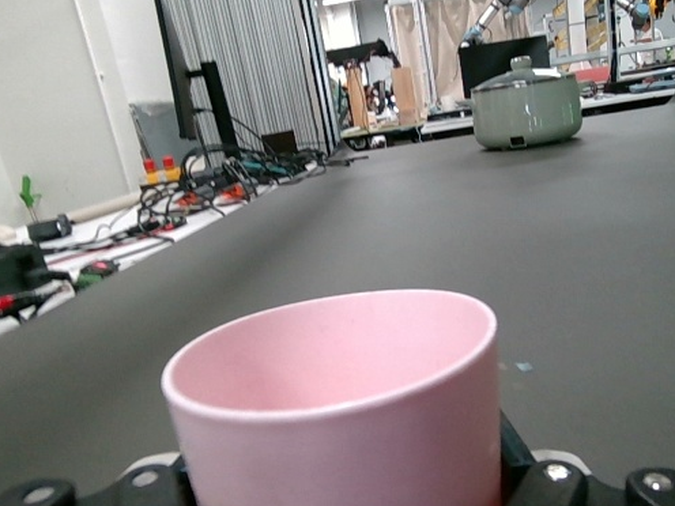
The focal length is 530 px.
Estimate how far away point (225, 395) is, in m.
0.127
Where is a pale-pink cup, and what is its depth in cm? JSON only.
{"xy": [335, 418], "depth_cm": 8.8}
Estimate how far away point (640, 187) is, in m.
0.613
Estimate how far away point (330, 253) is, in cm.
54.8
